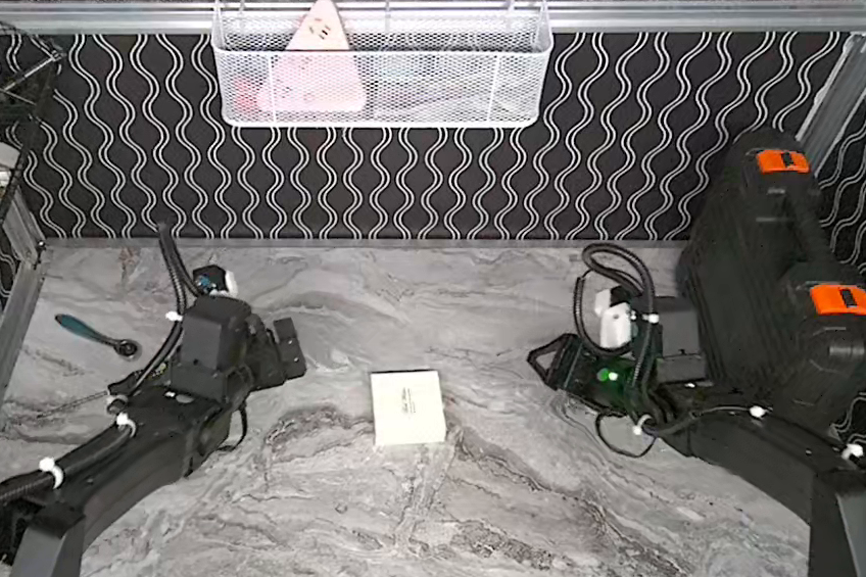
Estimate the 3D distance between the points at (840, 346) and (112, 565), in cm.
82.6
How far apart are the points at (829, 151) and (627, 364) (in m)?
0.550
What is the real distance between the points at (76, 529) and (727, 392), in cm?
56.3
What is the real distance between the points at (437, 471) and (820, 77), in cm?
74.4
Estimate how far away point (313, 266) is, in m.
1.207
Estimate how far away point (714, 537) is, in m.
0.925
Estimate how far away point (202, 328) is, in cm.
70.2
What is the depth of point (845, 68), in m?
1.009
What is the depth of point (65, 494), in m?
0.508
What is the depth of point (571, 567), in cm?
90.2
